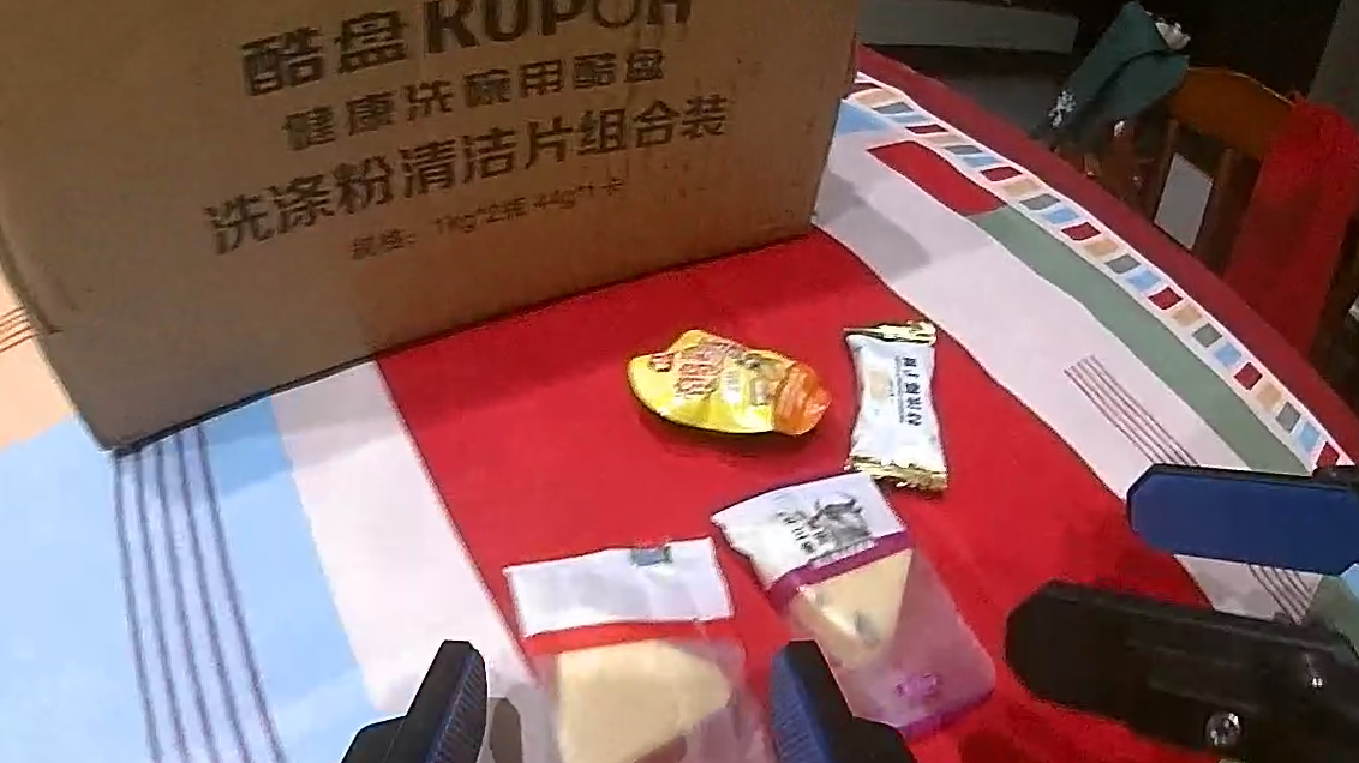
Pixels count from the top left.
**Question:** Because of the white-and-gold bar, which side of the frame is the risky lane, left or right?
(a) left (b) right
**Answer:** (b)

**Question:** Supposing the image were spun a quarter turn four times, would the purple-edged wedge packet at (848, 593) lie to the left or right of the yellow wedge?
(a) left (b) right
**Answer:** (b)

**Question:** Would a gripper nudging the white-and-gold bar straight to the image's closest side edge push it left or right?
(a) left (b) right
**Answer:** (b)

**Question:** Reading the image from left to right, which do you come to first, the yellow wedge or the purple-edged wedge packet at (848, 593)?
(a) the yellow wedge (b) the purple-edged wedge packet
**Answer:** (a)

